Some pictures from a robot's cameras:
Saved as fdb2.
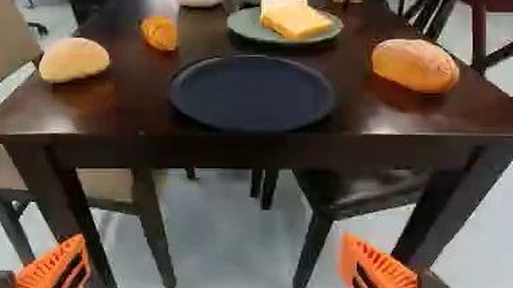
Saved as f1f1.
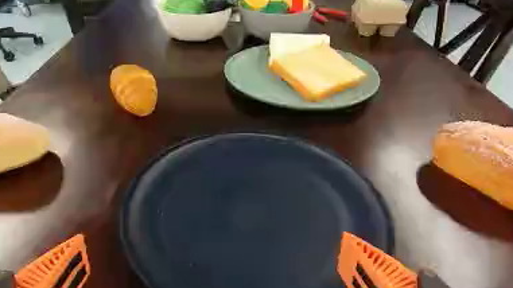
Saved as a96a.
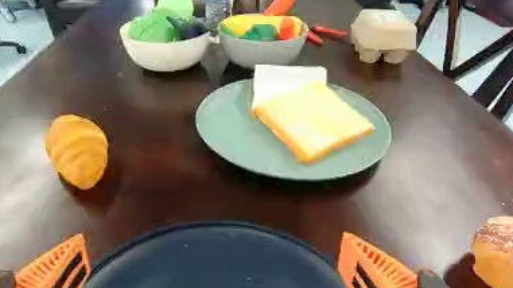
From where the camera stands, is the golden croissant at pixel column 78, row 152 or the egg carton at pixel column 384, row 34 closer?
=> The golden croissant
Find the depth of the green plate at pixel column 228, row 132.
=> About 43.3 cm
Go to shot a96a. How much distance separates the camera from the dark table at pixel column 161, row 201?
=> About 34.8 cm
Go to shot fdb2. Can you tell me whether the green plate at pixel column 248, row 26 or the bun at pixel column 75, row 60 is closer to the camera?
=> The bun
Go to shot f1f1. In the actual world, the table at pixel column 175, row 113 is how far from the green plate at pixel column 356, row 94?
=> About 27.8 cm
